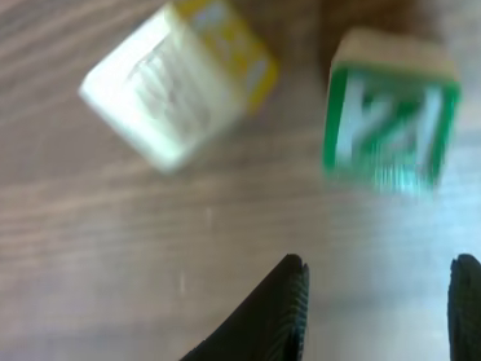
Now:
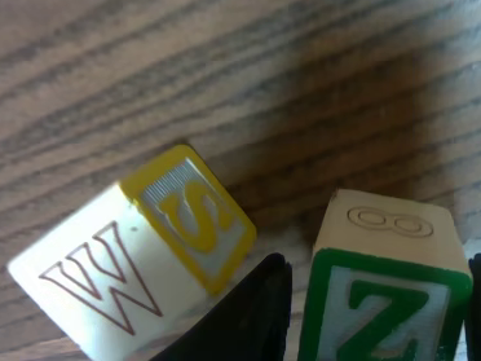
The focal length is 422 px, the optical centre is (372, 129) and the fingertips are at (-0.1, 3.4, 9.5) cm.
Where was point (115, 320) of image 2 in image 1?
[177, 121]
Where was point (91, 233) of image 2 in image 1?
[153, 45]
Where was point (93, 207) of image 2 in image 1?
[152, 23]
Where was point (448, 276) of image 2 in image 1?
[442, 82]
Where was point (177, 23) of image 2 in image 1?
out of view
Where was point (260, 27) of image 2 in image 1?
out of view
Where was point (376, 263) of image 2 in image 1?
[384, 70]
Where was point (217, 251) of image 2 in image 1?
[249, 78]
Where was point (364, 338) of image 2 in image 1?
[374, 131]
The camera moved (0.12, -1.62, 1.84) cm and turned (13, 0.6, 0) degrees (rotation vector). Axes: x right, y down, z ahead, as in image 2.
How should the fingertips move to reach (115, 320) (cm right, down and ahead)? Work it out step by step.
Same point in image 1: (177, 121)
Lens distortion: small
With the camera's turn undone = (177, 121) rotated by (-13, -0.6, 0) degrees = (167, 218)
Parallax in y = 218 - 320 = -102 px
Pixels from centre = 218 - 129 = 89 px
Depth = (focal length * move down - pixels from centre * move ahead) / parallax = (422 * (-1.62) - 89 * 1.84) / (-102) = (-683.64 - 163.76) / (-102) = -847.4 / (-102) = 8.3 cm
Right of the camera = (x - centre x) * depth / focal length = (115 - 372) * 8.3 / 422 = -5.1 cm
Down from the camera = (y - centre y) * depth / focal length = (320 - 129) * 8.3 / 422 = 3.8 cm
Offset = (right, down, depth) - fingertips = (-5.1, 3.8, 8.3) - (-0.1, 3.4, 9.5) = (-5.0, 0.4, -1.2) cm
Would closing now pinch that exact spot? no
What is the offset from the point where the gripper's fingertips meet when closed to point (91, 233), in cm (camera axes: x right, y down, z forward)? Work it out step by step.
Same point in image 1: (153, 45)
Lens distortion: small
With the camera's turn undone = (153, 45) rotated by (-13, -0.6, 0) degrees = (152, 142)
Parallax in y = 142 - 233 = -91 px
Pixels from centre = 142 - 129 = 13 px
Depth = (focal length * move down - pixels from centre * move ahead) / parallax = (422 * (-1.62) - 13 * 1.84) / (-91) = (-683.64 - 23.92) / (-91) = -707.56 / (-91) = 7.8 cm
Right of the camera = (x - centre x) * depth / focal length = (91 - 372) * 7.8 / 422 = -5.2 cm
Down from the camera = (y - centre y) * depth / focal length = (233 - 129) * 7.8 / 422 = 1.9 cm
Offset = (right, down, depth) - fingertips = (-5.2, 1.9, 7.8) - (-0.1, 3.4, 9.5) = (-5.1, -1.5, -1.7) cm
Would closing now pinch that exact spot? no
